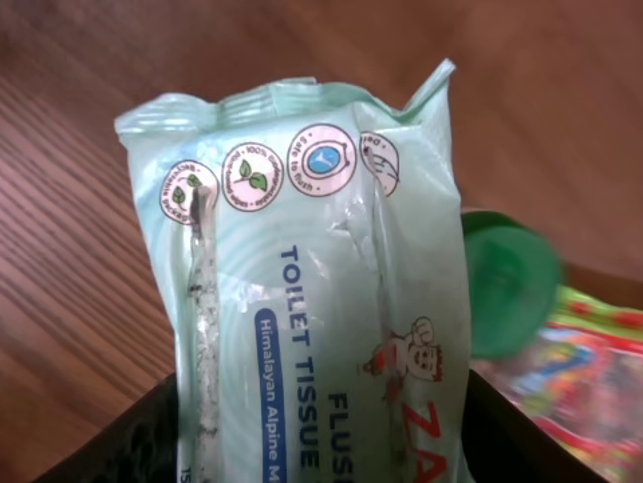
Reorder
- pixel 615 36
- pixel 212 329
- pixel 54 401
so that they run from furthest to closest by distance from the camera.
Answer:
pixel 54 401 → pixel 615 36 → pixel 212 329

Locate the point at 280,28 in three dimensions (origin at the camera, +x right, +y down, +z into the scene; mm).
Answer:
(-22, -115, 235)

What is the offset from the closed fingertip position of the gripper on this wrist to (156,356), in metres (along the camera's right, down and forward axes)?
(-0.106, 0.039, 0.183)

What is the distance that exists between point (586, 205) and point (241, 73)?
234 mm

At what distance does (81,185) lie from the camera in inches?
9.63

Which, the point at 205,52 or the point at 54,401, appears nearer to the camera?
the point at 205,52

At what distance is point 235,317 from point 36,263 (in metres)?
0.238

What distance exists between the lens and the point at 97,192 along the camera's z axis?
247 mm

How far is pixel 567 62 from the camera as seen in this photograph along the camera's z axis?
0.258 meters

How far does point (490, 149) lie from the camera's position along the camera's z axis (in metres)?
0.267

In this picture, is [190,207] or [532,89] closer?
[190,207]

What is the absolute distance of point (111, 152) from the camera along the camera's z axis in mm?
242

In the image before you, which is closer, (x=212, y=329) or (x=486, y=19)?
(x=212, y=329)

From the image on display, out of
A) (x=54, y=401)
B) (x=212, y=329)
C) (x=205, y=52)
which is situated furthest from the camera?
(x=54, y=401)

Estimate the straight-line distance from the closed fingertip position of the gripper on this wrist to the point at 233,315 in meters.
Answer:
0.036

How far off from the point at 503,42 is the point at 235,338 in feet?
0.829

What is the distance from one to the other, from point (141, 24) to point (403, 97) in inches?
5.80

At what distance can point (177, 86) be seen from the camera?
236mm

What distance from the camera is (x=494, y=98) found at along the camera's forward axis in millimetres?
259

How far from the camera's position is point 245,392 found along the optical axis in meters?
0.069

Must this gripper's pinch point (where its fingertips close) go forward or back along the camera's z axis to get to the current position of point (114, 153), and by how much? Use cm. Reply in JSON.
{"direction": "forward", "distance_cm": 14.7}

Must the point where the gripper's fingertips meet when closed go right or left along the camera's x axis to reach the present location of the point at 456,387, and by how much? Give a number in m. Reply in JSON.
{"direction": "right", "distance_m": 0.022}

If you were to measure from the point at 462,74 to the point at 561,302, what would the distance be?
15.3 cm

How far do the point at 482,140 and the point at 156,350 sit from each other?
9.57 inches

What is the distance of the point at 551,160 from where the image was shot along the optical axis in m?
0.273

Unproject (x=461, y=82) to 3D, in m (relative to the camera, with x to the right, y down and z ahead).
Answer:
(0.082, -0.093, 0.254)

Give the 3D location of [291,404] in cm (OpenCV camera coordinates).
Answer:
(-0.5, 2.6, 6.8)
